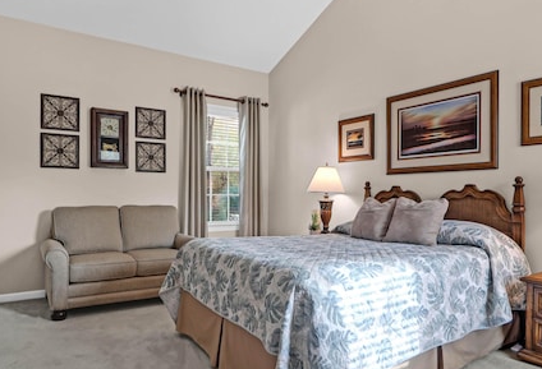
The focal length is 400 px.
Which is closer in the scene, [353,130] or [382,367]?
[382,367]

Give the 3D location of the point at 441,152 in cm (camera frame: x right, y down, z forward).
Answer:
(156, -29, 373)

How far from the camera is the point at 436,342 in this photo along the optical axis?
89.6 inches

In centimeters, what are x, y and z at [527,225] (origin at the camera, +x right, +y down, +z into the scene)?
(197, 32, 313)

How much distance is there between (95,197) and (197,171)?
1246 mm

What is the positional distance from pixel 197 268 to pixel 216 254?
0.87ft

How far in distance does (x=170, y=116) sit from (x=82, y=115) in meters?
1.02

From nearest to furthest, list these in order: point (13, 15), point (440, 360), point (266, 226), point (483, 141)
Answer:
point (440, 360)
point (483, 141)
point (13, 15)
point (266, 226)

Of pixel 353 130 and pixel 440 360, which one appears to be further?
pixel 353 130

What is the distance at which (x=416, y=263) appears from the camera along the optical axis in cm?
233

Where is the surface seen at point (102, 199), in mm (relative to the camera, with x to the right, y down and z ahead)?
(-1928, 180, 4511)

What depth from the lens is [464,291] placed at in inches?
98.1

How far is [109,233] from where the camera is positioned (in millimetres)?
4226

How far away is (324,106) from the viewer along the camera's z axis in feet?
16.4

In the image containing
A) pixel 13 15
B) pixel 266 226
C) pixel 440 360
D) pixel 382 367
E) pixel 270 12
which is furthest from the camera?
pixel 266 226

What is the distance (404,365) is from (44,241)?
353 cm

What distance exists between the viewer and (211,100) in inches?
210

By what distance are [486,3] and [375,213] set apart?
1973 millimetres

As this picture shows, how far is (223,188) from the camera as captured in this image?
18.1ft

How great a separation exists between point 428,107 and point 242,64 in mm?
2734

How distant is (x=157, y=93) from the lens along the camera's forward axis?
16.2ft

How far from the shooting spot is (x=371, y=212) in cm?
353
